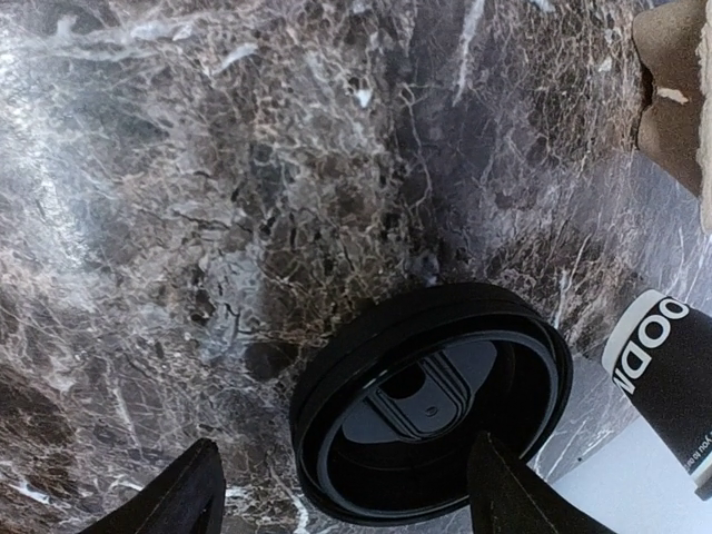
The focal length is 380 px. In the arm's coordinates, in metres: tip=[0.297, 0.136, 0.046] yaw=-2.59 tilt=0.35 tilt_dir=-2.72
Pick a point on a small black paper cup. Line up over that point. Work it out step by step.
Small black paper cup: at (659, 347)
Where the gripper would land: (341, 449)
Error right in the image ≈ 0.175 m
Error up in the image ≈ -0.019 m, after correcting for the viewing angle (in raw pixels, the point is above the landing spot)
Image right, in the arm's axes = (cos(yaw), sin(yaw)) = (cos(-2.59), sin(-2.59)) = (-0.852, -0.524)
Image up, in the arm's axes = (-sin(yaw), cos(yaw)) = (0.524, -0.852)
Move = error right × image right + error up × image up = 0.175 × (-0.852, -0.524) + (-0.019) × (0.524, -0.852) = (-0.159, -0.076) m
New position = tip + move = (0.297, 0.136) + (-0.159, -0.076) = (0.138, 0.060) m
Distance to move = √((-0.159)² + (-0.076)²) = 0.176 m
Lined up to begin with (within 0.02 m)? 0.176 ≥ 0.02, so no
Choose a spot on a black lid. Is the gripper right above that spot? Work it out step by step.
Black lid: at (443, 364)
Where the gripper would land: (341, 449)
Error right in the image ≈ 0.037 m
Error up in the image ≈ 0.010 m
Image right, in the arm's axes = (cos(yaw), sin(yaw)) = (cos(-2.59), sin(-2.59)) = (-0.852, -0.524)
Image up, in the arm's axes = (-sin(yaw), cos(yaw)) = (0.524, -0.852)
Move = error right × image right + error up × image up = 0.037 × (-0.852, -0.524) + 0.010 × (0.524, -0.852) = (-0.026, -0.028) m
New position = tip + move = (0.297, 0.136) + (-0.026, -0.028) = (0.271, 0.108) m
Distance to move = √((-0.026)² + (-0.028)²) = 0.038 m
Lined up (within 0.02 m)? 0.038 ≥ 0.02, so no
